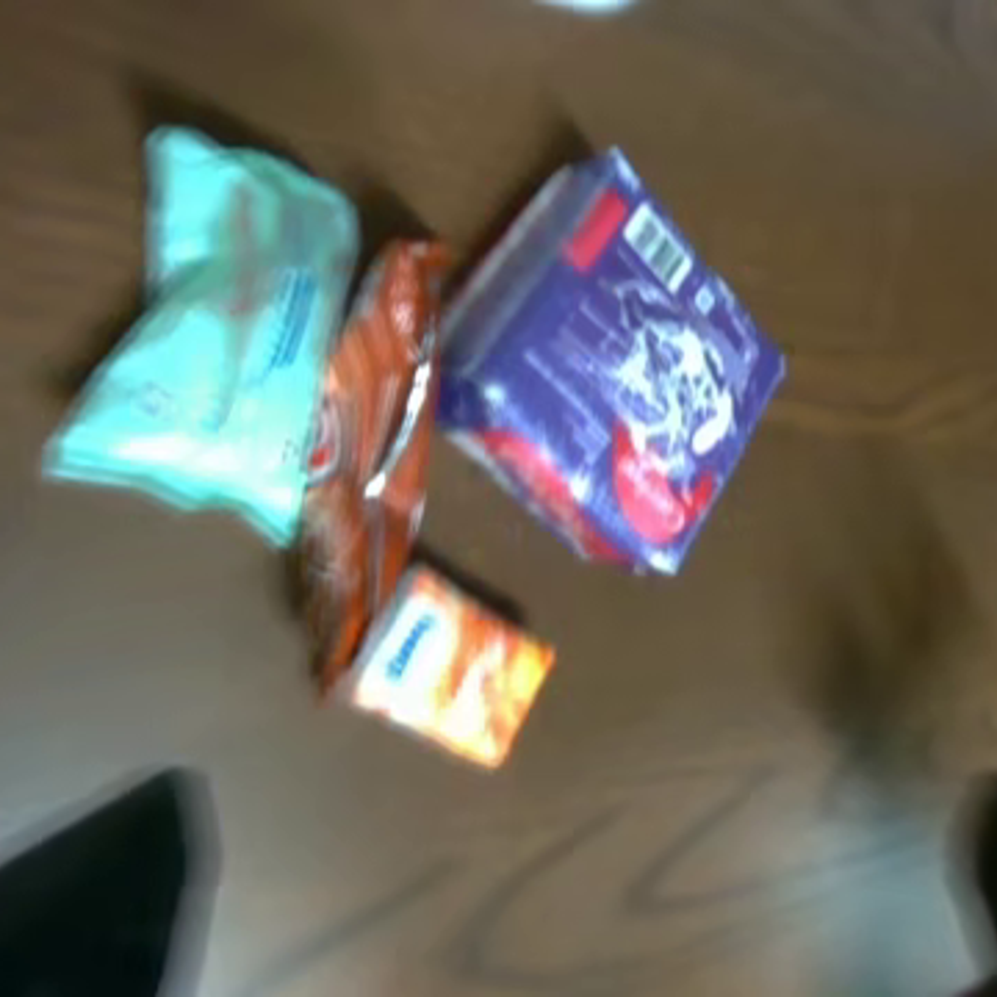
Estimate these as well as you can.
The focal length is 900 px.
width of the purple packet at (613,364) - 13.3 cm
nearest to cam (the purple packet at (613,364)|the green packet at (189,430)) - The green packet
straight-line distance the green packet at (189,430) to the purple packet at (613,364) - 15.0 cm
